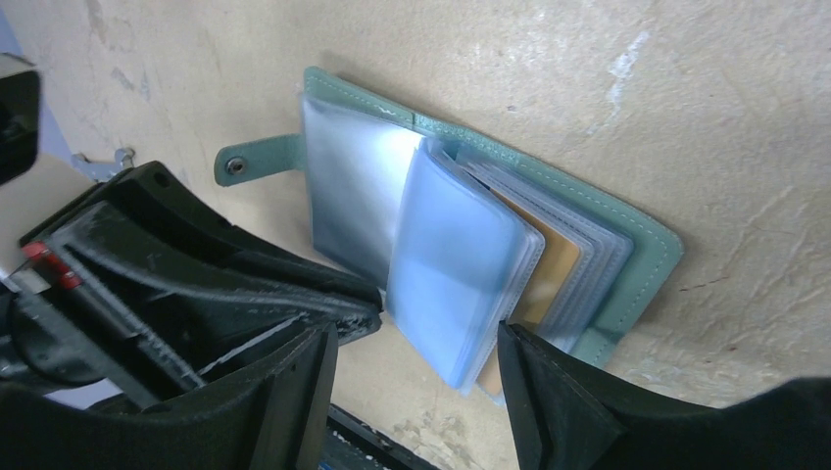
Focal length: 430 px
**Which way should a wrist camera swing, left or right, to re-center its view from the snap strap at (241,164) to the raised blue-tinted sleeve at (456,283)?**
right

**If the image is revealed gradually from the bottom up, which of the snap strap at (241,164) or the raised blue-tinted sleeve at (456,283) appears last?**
the snap strap

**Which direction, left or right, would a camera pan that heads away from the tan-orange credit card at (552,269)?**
left

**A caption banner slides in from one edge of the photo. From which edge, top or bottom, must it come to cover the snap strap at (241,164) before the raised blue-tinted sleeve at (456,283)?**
top

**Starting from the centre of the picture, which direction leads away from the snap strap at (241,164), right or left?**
right

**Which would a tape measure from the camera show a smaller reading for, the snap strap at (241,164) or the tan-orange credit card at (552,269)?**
the tan-orange credit card

